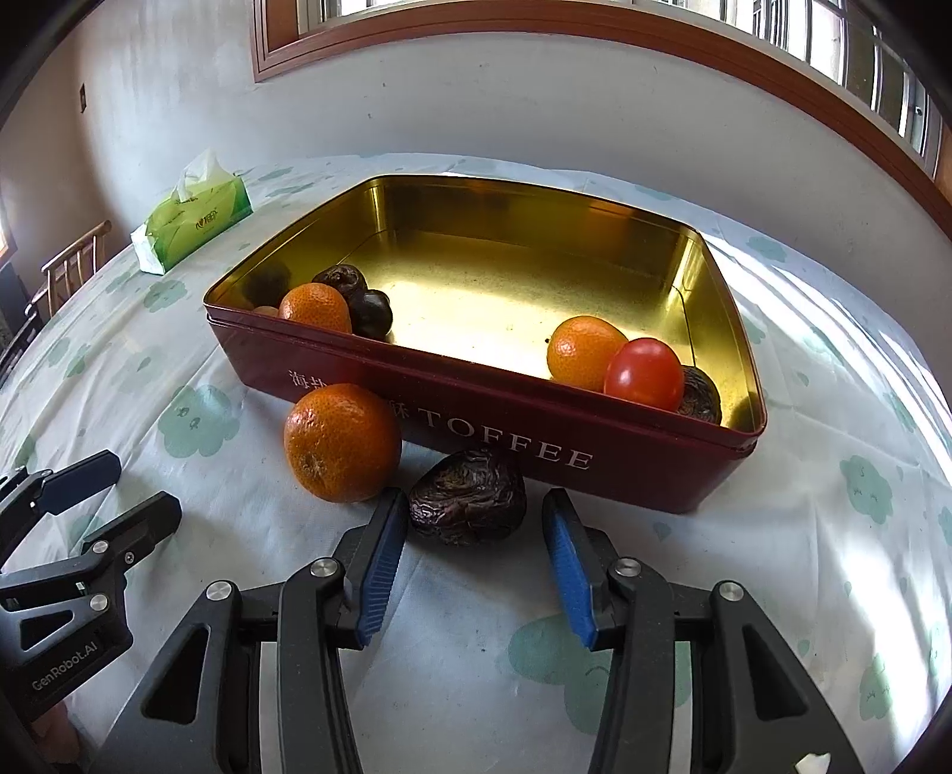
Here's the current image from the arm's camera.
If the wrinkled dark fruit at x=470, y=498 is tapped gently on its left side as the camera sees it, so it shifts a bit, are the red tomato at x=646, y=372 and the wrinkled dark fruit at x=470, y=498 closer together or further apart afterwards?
closer together
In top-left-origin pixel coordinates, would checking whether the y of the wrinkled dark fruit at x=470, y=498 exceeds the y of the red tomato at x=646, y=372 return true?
yes
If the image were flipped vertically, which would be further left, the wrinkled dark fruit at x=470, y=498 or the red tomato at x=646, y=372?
the wrinkled dark fruit
